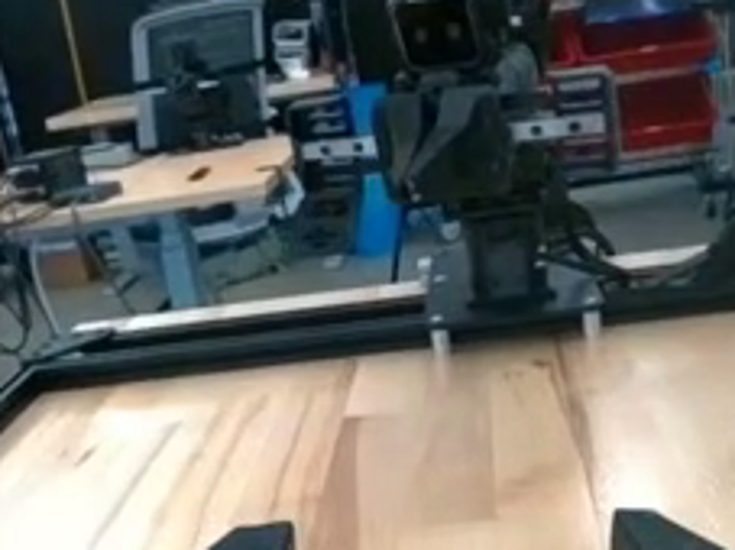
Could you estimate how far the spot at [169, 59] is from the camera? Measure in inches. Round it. Estimated at 113 in.
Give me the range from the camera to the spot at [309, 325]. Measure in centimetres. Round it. Estimated at 82 cm.
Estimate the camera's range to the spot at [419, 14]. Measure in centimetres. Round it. Maybe 57 cm.
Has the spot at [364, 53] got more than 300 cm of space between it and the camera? Yes.
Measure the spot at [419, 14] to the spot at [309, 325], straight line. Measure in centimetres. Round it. roughly 31 cm
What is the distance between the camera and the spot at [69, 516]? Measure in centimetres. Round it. Around 58 cm.
